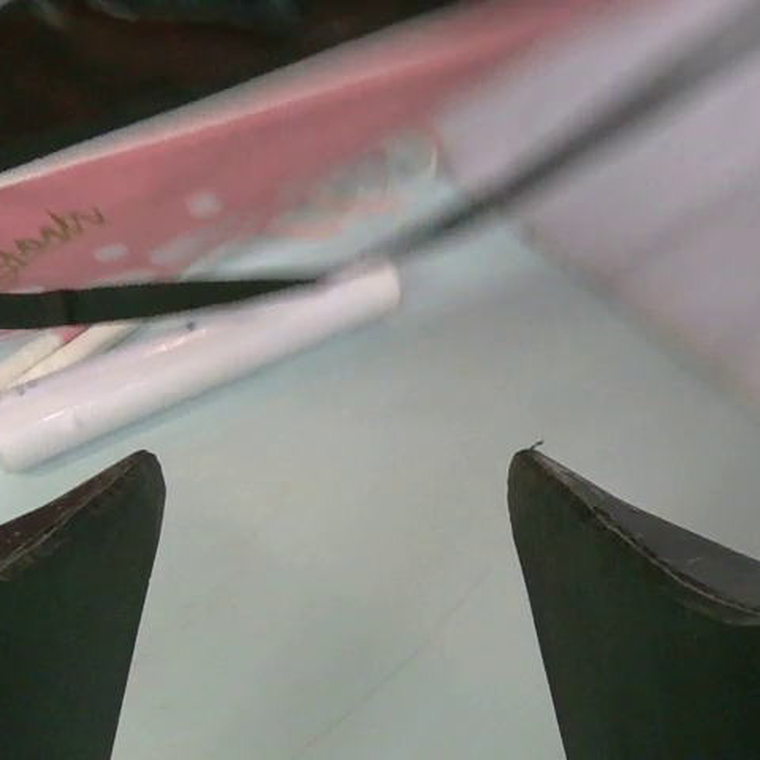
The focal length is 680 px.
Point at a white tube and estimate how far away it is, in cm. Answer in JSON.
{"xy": [56, 412], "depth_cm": 53.7}
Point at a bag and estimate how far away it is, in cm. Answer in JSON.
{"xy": [113, 130], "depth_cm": 26.4}
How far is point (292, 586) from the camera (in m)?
0.523
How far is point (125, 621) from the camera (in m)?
0.124
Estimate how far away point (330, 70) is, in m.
0.255
